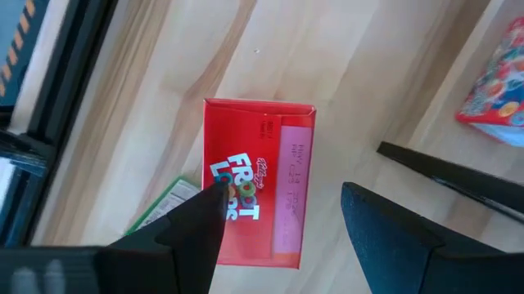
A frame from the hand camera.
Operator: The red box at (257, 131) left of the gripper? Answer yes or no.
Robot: Yes
